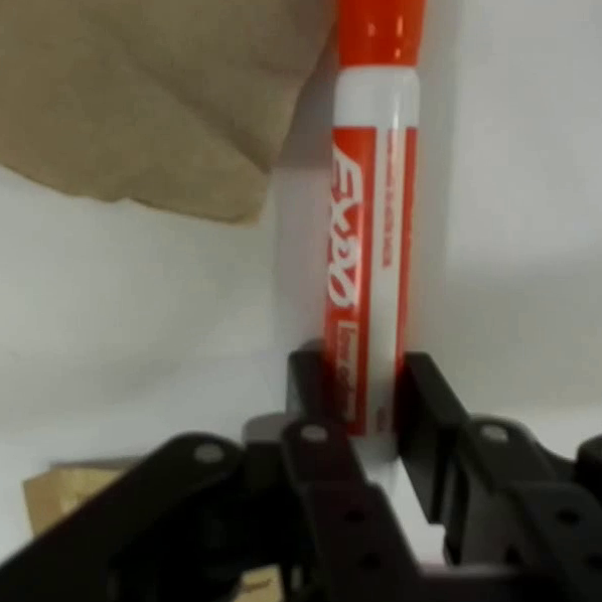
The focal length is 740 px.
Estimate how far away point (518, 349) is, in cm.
17.4
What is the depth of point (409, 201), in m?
0.148
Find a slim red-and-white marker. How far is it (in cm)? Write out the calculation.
Position in the image: (372, 235)
Edge pixels: (332, 195), (412, 197)
Span in pixels = √((412 − 332)² + (197 − 195)²) = 80 px
Physical span ≈ 1.6 cm
Depth = focal length × physical span / span in pixels = 740 × 1.6 / 80 = 14.8 cm
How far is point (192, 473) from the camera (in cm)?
11.5
